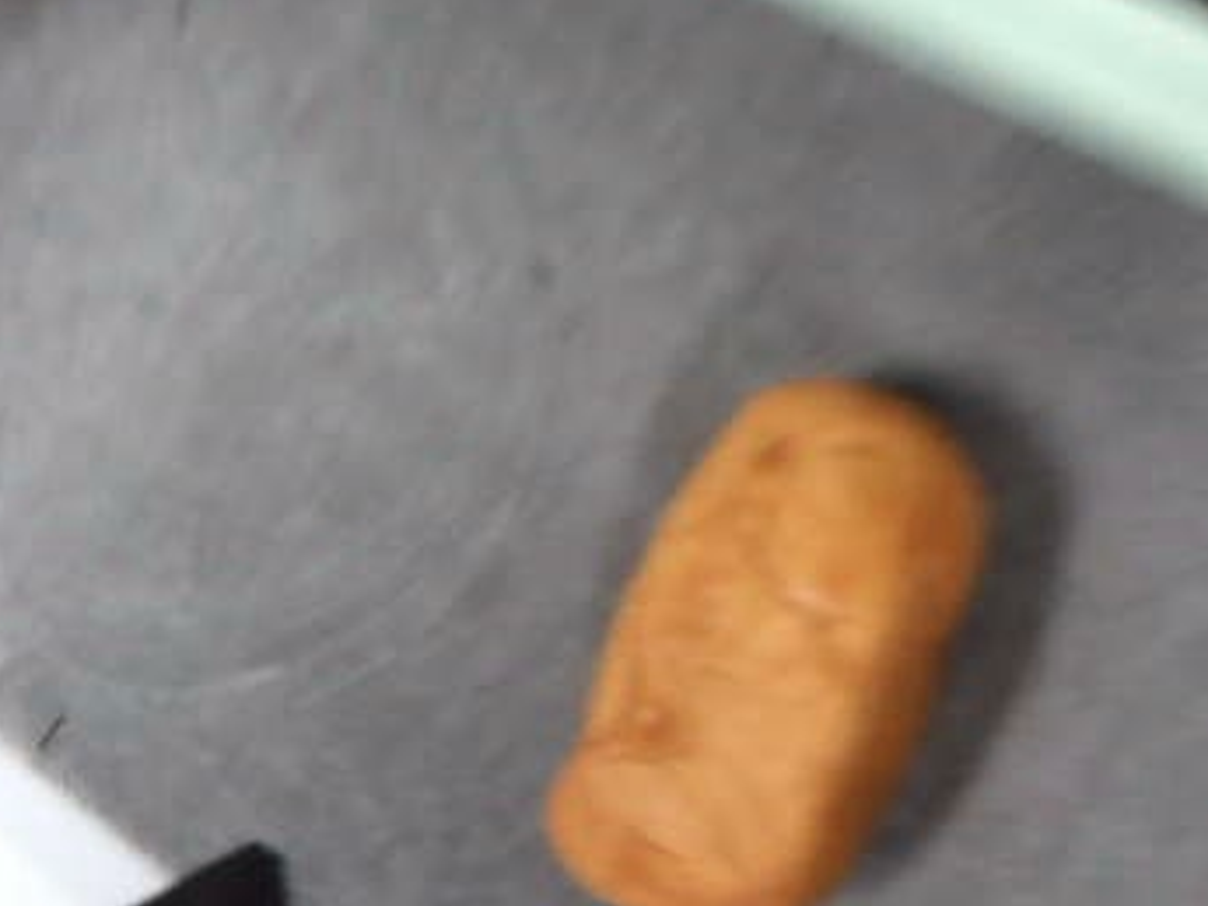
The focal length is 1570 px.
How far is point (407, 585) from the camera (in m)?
0.31
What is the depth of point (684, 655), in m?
0.24
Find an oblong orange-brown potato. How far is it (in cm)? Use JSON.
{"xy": [796, 596], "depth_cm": 23.6}
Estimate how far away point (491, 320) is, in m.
0.31
